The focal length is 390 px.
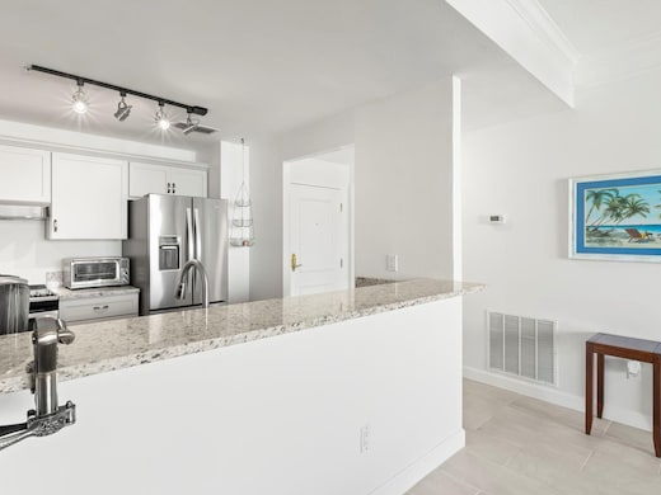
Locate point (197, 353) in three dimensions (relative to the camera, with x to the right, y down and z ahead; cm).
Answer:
(-42, 33, 120)

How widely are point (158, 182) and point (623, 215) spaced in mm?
4002

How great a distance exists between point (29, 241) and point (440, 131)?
12.0 feet

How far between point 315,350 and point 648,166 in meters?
2.71

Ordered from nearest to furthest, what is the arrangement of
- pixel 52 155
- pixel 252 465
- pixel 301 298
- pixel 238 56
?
1. pixel 252 465
2. pixel 301 298
3. pixel 238 56
4. pixel 52 155

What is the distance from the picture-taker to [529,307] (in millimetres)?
3384

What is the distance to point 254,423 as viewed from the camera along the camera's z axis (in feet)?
4.51

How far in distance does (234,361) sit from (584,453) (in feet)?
7.94

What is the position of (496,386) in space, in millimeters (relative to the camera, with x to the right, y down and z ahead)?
(1454, 1228, 3566)

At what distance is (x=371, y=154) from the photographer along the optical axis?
2.92 metres

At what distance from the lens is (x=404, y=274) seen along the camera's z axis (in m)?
2.75

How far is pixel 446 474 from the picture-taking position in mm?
2254

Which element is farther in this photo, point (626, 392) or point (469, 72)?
point (626, 392)

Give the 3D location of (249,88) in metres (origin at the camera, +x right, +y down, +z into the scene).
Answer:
(-0.57, -1.11, 2.63)

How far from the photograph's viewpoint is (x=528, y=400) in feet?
10.8

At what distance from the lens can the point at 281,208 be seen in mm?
3852

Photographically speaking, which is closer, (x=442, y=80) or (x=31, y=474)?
(x=31, y=474)

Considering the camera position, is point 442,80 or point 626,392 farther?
point 626,392

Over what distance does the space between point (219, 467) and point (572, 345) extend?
2.93 m

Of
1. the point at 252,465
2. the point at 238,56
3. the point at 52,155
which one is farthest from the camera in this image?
the point at 52,155

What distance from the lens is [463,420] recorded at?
9.59 ft

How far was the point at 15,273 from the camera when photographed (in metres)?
3.34

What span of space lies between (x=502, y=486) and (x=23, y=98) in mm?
4027
